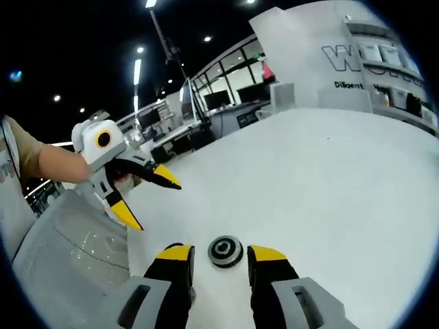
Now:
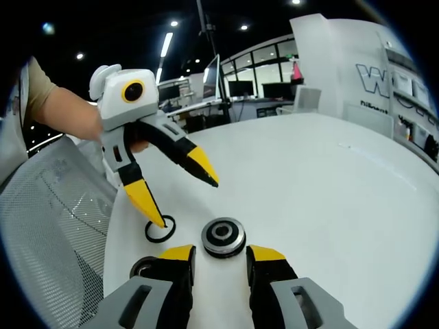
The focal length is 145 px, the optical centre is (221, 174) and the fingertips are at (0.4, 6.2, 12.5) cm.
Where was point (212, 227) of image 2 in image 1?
[215, 245]
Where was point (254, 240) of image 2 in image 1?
[253, 241]
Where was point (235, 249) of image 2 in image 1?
[236, 258]
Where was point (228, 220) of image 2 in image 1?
[227, 237]
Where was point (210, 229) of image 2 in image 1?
[214, 247]
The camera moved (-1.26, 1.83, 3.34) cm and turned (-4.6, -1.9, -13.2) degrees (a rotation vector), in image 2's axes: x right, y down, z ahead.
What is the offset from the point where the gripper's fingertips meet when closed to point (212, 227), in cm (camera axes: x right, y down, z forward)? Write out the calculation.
Match in image 1: (215, 245)
Lens distortion: small
With the camera's turn undone = (215, 245) rotated by (4.6, 1.9, 13.2) degrees = (206, 228)
Parallax in x = 206 - 212 = -6 px, too small to triangulate
Estimated depth ≈ 13.9 cm
Right of the camera ≈ -0.8 cm
Down from the camera ≈ 5.3 cm
Offset = (right, down, depth) - fingertips = (-0.8, 5.3, 13.9) - (0.4, 6.2, 12.5) = (-1.2, -0.9, 1.4) cm
Would closing now pinch that exact spot? maybe
